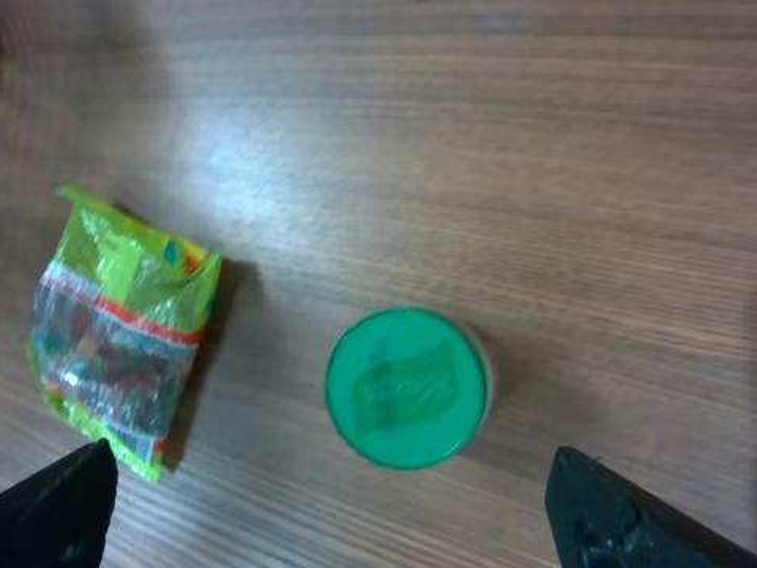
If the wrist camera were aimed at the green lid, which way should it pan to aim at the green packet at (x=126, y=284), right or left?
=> Left.
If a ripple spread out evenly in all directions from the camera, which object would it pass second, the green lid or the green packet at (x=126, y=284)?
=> The green packet.
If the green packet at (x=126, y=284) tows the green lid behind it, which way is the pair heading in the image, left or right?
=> Left.
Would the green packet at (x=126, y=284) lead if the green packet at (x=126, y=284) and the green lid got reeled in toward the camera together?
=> No.
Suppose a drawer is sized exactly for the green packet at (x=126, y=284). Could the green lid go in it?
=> Yes.
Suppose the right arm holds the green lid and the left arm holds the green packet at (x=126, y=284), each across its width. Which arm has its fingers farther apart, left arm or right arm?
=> Left arm.
